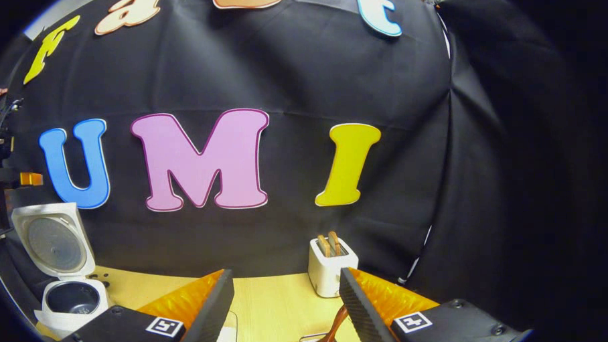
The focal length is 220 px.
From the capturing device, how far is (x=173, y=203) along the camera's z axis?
50.1cm

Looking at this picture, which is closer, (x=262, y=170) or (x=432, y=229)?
(x=262, y=170)

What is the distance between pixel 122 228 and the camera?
0.467m

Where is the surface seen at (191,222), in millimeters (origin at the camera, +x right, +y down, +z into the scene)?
(-321, 167, 540)

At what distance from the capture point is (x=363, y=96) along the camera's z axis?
22.39 inches

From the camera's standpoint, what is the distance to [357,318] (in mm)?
92

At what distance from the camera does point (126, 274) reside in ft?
1.712

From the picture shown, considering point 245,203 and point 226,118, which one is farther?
point 245,203

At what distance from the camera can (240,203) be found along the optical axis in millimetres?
566

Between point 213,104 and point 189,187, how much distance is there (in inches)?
9.78

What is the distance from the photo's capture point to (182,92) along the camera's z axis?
0.423 metres

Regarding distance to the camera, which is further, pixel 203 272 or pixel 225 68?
pixel 203 272

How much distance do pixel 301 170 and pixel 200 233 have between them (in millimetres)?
369

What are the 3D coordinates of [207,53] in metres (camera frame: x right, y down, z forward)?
(-0.221, -0.330, 0.410)

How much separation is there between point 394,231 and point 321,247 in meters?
0.287

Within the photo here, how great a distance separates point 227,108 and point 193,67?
6.01 inches

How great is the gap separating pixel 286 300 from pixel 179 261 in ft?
1.264

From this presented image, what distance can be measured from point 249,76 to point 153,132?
0.930ft

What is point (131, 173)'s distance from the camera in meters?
0.435

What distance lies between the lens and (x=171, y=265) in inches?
22.31

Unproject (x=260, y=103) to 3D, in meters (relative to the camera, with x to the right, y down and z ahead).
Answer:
(-0.102, -0.190, 0.498)
